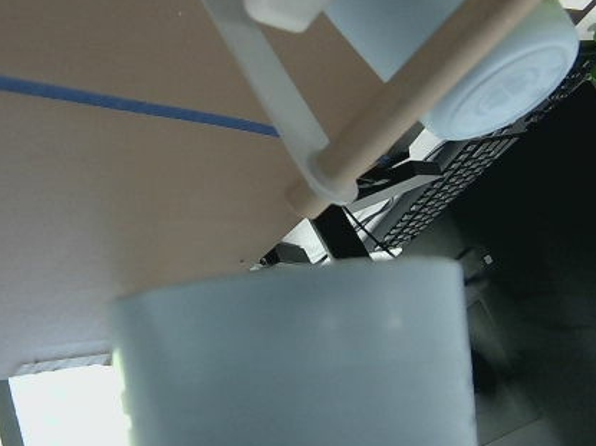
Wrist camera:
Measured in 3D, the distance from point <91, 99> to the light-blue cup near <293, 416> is 31.7 cm.
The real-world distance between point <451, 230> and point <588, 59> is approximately 30.4 cm.
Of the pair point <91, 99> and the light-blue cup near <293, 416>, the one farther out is point <91, 99>.
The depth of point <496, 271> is 66.0 cm.
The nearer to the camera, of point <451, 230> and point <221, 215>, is point <221, 215>.
